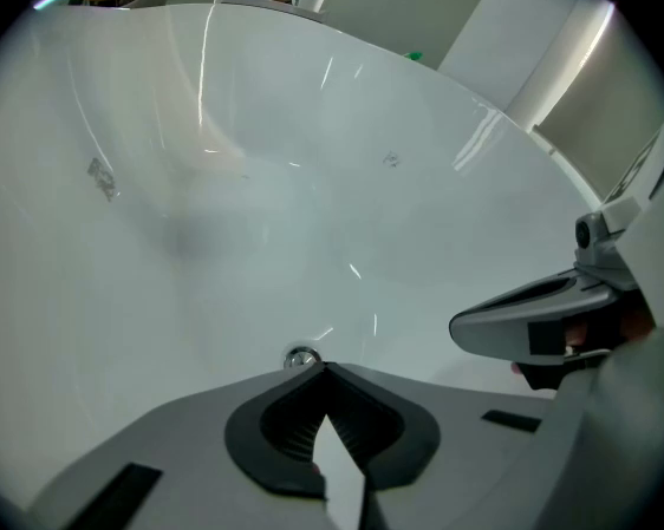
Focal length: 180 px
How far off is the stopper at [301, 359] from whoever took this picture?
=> Seen from the camera, the stopper at [301, 359] lies at a depth of 0.275 metres.
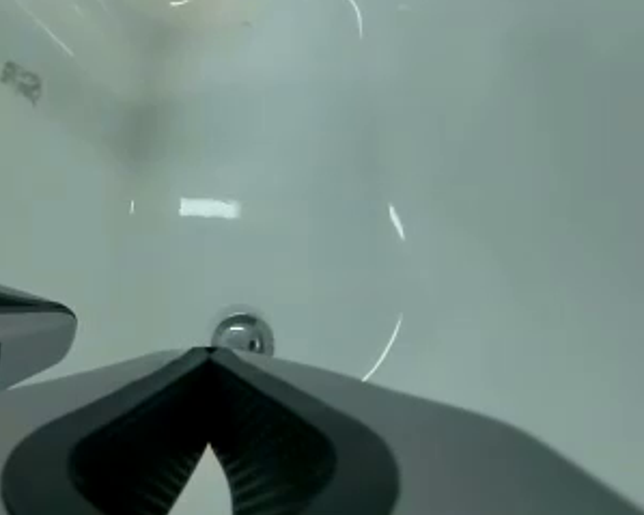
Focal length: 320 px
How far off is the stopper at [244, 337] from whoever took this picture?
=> Seen from the camera, the stopper at [244, 337] lies at a depth of 0.336 metres.
